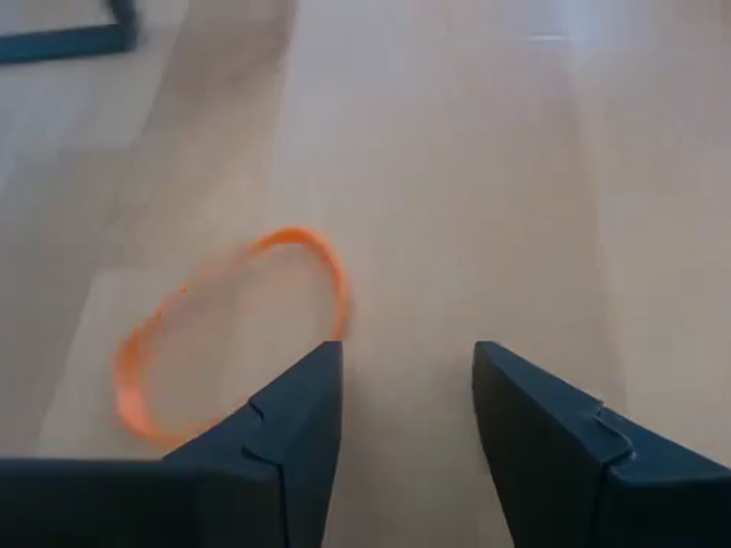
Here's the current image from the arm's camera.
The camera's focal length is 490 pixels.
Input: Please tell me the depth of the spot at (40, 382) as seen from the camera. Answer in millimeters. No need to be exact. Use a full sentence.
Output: In this image, the depth of the spot at (40, 382) is roughly 126 mm.
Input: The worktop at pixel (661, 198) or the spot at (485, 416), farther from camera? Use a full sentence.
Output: Between the worktop at pixel (661, 198) and the spot at (485, 416), the more distant from the lens is the worktop at pixel (661, 198).
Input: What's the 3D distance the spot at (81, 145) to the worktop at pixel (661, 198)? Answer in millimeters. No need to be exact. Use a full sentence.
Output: The actual distance between the spot at (81, 145) and the worktop at pixel (661, 198) is close to 176 mm.
